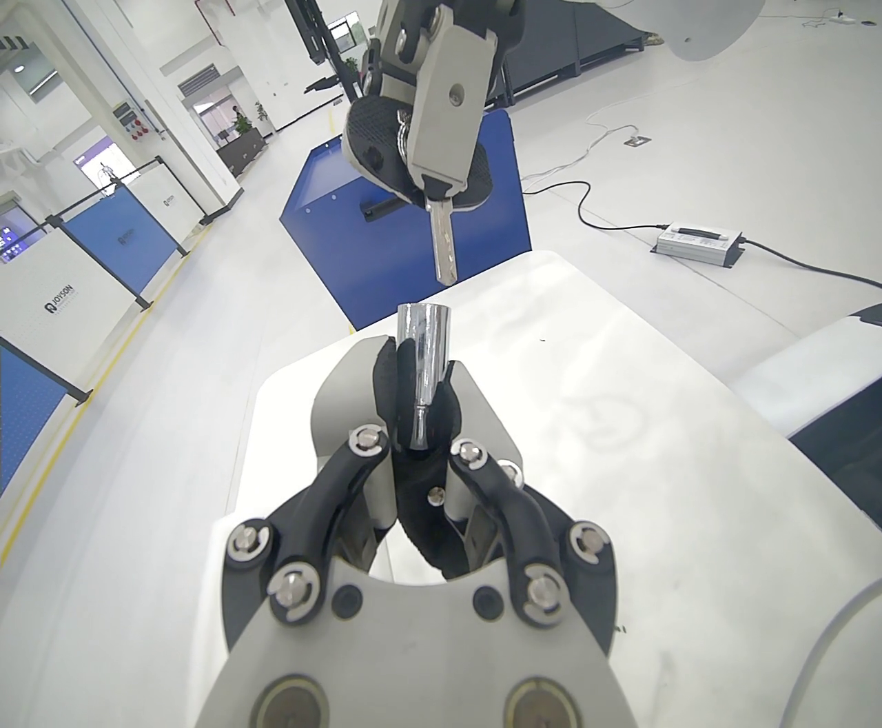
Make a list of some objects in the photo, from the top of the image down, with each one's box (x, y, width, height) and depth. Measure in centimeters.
blue partition panel: [280, 110, 251, 219], 62.6 cm
white partition panel: [126, 164, 79, 79], 434.7 cm
blue partition panel: [65, 187, 111, 106], 352.9 cm
silver power adapter: [652, 223, 91, 44], 114.9 cm

